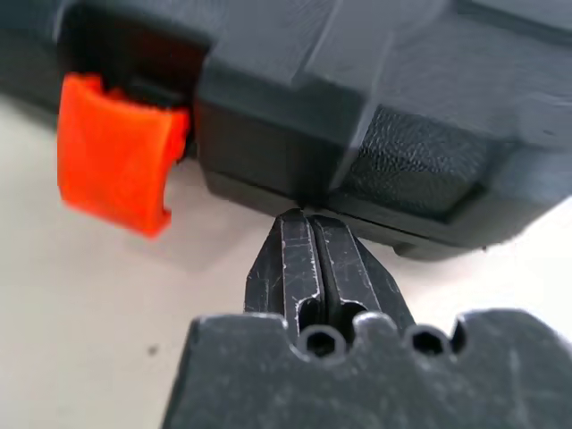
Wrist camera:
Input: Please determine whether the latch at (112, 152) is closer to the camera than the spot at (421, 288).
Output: Yes.
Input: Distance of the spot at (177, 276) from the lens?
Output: 11.7 centimetres.
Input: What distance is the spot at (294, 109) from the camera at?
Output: 7.2 centimetres.
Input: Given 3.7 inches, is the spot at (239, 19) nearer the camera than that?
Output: Yes.
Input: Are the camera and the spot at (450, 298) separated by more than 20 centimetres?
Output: No.
